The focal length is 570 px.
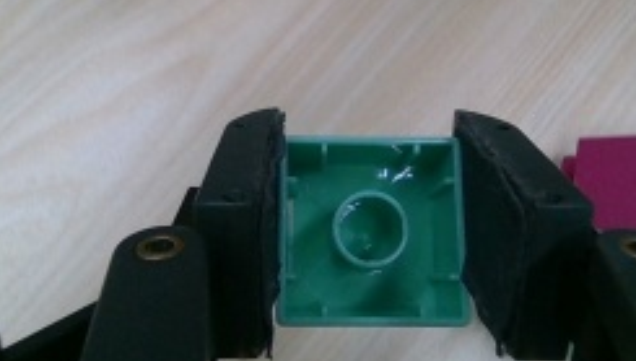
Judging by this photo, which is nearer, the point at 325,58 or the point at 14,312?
the point at 14,312

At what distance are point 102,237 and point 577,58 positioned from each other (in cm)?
16.9

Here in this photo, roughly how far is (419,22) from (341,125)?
49 millimetres

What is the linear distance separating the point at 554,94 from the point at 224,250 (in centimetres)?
15.5

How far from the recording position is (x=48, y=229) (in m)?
0.171

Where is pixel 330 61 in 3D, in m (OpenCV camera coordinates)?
(0.004, -0.041, 0.191)

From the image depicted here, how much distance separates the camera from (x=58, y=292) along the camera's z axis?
0.166m

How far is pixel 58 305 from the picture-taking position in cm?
16.5

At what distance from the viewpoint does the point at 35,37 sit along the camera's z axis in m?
0.188

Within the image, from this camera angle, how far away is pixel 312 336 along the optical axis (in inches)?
6.52

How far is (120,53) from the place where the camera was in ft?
0.618

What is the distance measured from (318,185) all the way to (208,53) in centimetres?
11.0

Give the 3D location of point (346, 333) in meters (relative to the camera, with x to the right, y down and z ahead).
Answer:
(0.008, 0.044, 0.166)

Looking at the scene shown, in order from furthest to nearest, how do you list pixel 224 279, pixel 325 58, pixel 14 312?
pixel 325 58
pixel 14 312
pixel 224 279

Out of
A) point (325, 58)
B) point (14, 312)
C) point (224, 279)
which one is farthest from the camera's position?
point (325, 58)

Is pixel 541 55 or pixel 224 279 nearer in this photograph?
pixel 224 279

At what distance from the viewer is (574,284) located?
0.237 feet

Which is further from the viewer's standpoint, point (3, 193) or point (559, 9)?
point (559, 9)

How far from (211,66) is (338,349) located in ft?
0.324

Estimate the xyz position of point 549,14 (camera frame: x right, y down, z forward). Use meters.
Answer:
(0.084, -0.061, 0.200)

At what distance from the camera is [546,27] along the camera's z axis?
0.199 metres

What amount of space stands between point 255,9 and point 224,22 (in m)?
0.012

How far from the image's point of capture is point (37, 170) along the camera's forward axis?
0.176m
